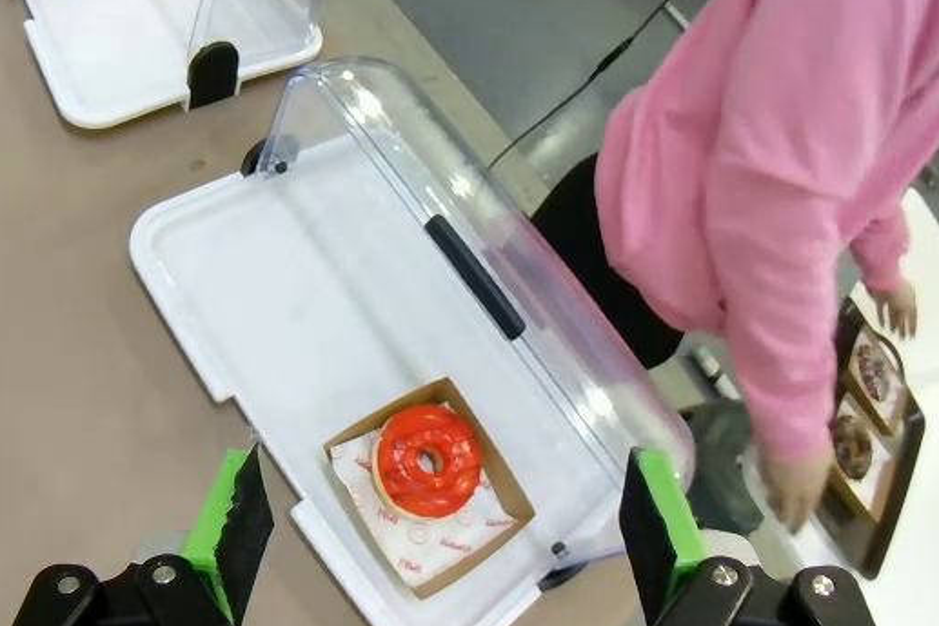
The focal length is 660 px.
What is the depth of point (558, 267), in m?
0.457
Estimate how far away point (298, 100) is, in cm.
49.8
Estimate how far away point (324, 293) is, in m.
0.584
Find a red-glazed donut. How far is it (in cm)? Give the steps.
Position in the image: (427, 436)
Edges: (426, 405), (426, 516)
Apparent size = 516 - 405 = 111 px
True size ≈ 9.1 cm
Distance = focal length × true size / apparent size = 660 × 9.1 / 111 = 54.1 cm
